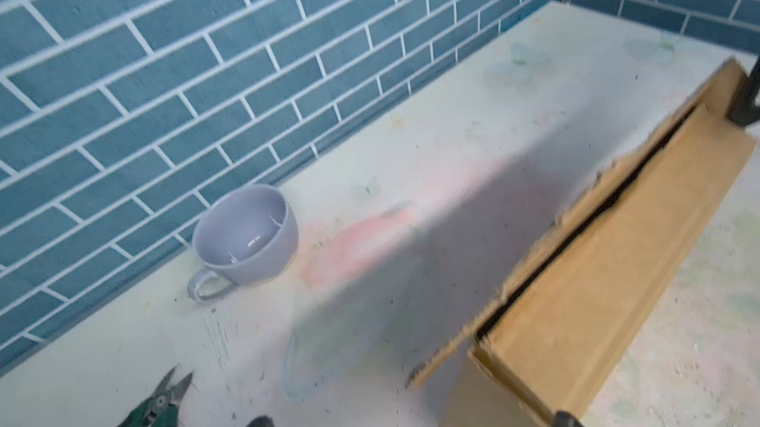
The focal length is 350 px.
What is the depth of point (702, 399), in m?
0.311
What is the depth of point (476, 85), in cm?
63.2
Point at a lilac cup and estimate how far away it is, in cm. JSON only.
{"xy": [247, 235], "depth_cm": 46.8}
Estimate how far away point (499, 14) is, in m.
0.732
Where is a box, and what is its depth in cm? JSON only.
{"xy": [598, 253], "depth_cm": 18.2}
